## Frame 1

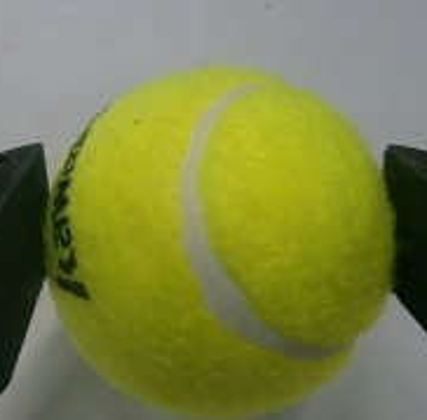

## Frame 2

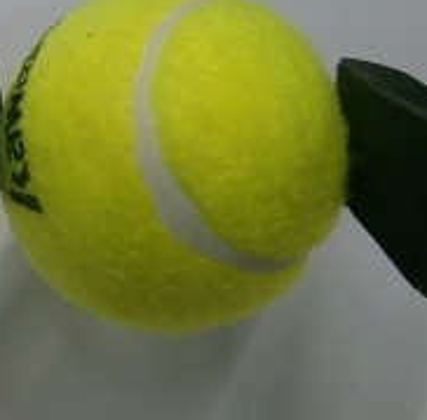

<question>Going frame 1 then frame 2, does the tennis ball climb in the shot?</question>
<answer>yes</answer>
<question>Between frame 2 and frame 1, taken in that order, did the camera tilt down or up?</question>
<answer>up</answer>
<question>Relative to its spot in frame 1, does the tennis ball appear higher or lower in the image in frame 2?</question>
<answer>higher</answer>
